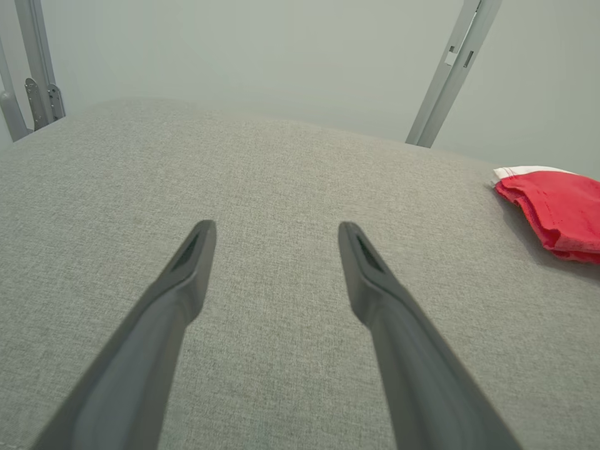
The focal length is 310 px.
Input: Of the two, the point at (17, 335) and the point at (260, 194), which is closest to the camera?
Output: The closer one is the point at (17, 335).
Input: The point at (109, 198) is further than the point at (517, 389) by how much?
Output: That's about 1.5 inches.
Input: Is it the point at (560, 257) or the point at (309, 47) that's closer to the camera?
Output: Looks like the point at (560, 257).
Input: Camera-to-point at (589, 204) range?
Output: Approximately 12.4 inches.
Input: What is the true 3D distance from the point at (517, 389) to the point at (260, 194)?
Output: Looks like 9.2 inches.
